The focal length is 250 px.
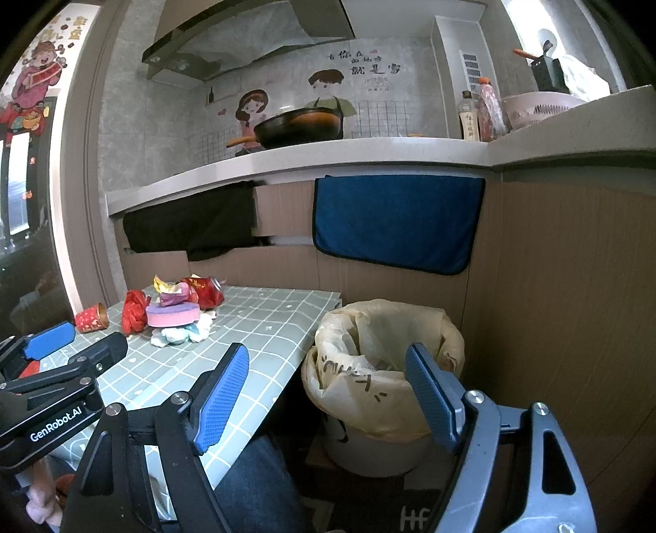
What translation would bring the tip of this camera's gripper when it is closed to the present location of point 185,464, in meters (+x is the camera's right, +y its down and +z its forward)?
(-0.037, 0.011, -0.086)

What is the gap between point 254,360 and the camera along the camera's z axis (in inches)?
14.41

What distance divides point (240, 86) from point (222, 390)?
1.473 meters

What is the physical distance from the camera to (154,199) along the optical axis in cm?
68.0

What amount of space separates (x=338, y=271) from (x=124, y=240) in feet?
2.994

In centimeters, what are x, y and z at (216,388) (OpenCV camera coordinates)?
(-3.9, 3.9, 7.7)

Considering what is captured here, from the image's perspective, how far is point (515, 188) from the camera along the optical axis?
339mm

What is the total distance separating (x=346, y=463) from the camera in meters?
0.373

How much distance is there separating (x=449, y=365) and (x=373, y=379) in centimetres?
10.8

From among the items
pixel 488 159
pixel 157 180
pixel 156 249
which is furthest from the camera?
pixel 157 180

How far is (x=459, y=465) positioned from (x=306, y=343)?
0.408m

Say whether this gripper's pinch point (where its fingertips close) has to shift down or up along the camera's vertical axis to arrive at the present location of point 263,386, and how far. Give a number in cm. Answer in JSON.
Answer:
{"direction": "down", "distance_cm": 11.3}

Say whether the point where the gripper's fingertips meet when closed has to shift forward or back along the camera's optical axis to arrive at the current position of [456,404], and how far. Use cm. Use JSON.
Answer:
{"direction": "back", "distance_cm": 6.5}

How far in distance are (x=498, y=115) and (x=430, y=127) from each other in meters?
0.426

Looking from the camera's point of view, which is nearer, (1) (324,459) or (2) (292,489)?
(2) (292,489)

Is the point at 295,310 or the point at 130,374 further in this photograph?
the point at 295,310

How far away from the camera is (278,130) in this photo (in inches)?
27.82

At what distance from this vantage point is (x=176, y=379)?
30.8cm

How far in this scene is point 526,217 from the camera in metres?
0.312

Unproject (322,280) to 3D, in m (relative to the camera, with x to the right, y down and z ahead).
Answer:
(-0.009, 0.006, 0.623)

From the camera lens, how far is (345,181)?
524 millimetres

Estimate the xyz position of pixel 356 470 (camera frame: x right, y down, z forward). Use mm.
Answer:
(55, 362, 369)

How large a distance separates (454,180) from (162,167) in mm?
1323

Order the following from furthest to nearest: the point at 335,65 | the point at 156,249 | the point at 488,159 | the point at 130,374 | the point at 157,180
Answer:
the point at 157,180, the point at 335,65, the point at 156,249, the point at 488,159, the point at 130,374

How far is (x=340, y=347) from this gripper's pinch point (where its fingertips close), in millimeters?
234

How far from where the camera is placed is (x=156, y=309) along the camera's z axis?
385 mm

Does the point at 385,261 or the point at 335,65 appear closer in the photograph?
the point at 385,261
